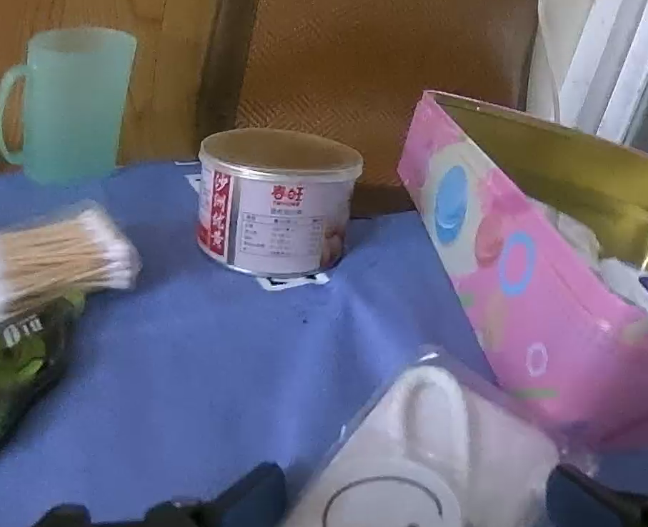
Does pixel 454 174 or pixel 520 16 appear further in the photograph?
pixel 520 16

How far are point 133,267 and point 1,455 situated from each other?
0.103 m

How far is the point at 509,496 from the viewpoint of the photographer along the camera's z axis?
134mm

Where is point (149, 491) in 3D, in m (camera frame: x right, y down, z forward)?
(-0.054, 0.064, 0.141)

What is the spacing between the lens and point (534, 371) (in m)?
0.190

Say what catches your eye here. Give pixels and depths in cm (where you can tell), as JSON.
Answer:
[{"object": "brown tray", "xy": [369, 38], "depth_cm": 45.0}, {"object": "clear bag", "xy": [411, 503]}, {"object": "red-and-white can", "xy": [276, 210], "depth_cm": 24.3}, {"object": "green mug", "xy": [68, 101], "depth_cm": 31.3}, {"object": "open pink tin", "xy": [591, 287], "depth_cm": 16.5}]

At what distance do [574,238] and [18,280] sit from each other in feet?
0.963

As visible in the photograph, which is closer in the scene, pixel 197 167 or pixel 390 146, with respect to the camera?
pixel 197 167

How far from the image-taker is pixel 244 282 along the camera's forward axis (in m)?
0.249

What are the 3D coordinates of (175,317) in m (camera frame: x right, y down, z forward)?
(-0.063, 0.021, 0.216)

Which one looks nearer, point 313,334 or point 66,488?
point 66,488

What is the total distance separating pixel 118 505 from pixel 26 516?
0.030 metres

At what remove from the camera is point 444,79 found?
0.502 m

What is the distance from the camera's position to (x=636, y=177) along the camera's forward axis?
1.464 feet

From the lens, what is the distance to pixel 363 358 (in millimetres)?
204

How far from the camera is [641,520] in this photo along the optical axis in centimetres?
8.0

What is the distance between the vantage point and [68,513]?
0.288 ft

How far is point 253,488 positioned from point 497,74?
1.724 feet
